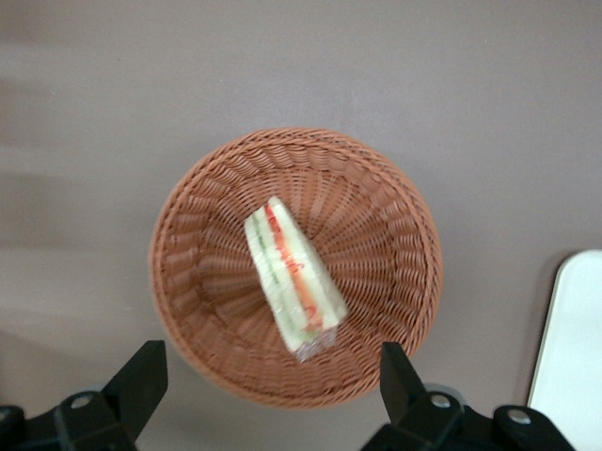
[request] Is the tray at [574, 349] leftward or rightward of the gripper? Answer in a sentence.
[reply] Horizontally, the tray at [574, 349] is offset from the gripper to the right.
[request] What's the left-right separation from the fingertips to the sandwich at [292, 277]? Answer in a sentence.
[reply] Measured left/right from the fingertips, the sandwich at [292, 277] sits 3 mm right.
[request] In the tool frame, what's the up-or-down component of the offset to the tray at [574, 349] from the tool axis? Answer in a sentence.
[reply] In the gripper's frame, the tray at [574, 349] sits relative to its pointing line, up or down, at 128 mm down.
